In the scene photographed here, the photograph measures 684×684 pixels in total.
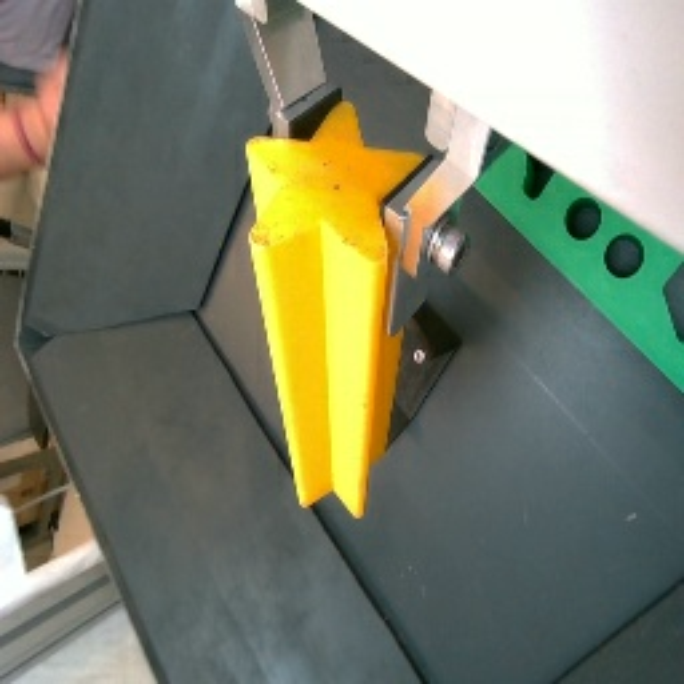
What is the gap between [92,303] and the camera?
1.842 feet

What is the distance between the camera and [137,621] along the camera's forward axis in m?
0.45

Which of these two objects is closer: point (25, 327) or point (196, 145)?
point (196, 145)

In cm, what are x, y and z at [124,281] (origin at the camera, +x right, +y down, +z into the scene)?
(-27.9, -6.0, 55.1)

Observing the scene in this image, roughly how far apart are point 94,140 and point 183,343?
211 millimetres

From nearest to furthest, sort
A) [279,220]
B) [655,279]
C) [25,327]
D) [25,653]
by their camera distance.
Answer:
[279,220], [655,279], [25,653], [25,327]

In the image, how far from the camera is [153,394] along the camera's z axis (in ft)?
1.77

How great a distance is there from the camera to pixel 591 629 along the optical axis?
13.46 inches

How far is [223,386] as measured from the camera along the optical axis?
542 mm

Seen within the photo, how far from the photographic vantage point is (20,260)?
2.08 m

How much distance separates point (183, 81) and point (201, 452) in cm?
32.3

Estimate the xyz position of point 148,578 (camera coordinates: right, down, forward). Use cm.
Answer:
(-20.7, 19.8, 46.1)

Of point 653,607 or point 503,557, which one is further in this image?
point 503,557

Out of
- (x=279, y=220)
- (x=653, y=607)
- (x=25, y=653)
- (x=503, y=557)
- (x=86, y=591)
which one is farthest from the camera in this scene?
(x=86, y=591)

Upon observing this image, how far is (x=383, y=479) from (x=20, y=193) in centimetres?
248.2

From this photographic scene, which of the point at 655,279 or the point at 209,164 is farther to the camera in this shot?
the point at 209,164

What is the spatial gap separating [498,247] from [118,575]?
1.571 feet

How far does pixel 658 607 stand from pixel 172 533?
46.1 centimetres

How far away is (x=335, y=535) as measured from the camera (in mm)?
481

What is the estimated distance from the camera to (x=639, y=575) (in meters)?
0.32

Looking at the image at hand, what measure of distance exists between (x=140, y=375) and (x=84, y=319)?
0.11m

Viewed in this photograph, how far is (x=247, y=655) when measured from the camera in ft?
1.42

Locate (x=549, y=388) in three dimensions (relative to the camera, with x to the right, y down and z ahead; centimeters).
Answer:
(18.0, 3.0, 34.8)
